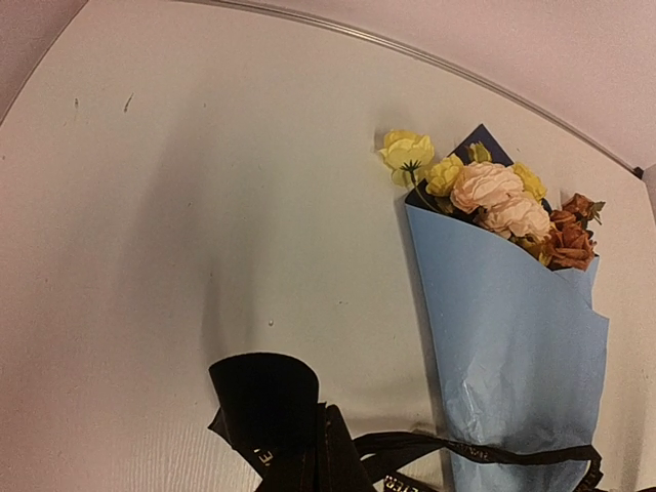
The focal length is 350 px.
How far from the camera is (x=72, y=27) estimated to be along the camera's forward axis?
316 mm

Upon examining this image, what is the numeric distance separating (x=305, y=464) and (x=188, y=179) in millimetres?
277

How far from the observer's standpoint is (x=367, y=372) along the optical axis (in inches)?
11.08

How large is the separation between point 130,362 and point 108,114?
0.788 feet

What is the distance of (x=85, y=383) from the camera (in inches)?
8.70

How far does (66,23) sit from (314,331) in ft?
1.626

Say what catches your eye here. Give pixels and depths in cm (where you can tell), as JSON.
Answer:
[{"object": "black ribbon", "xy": [268, 404]}, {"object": "light blue paper", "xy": [513, 328], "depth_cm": 26.1}]

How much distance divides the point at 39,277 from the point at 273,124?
0.265m

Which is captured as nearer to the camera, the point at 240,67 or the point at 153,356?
the point at 153,356

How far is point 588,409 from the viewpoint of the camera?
0.921 ft

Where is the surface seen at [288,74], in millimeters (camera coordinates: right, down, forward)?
(-34, -185, 360)

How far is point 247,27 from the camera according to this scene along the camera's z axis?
373 mm

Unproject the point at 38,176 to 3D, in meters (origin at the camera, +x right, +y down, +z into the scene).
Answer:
(-0.271, -0.061, 0.258)

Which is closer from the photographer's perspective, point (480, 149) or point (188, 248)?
point (188, 248)

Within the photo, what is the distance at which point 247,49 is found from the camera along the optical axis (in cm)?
36.0

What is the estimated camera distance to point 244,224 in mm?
295

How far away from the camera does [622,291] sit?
0.409m

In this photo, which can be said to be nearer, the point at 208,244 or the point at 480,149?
the point at 208,244
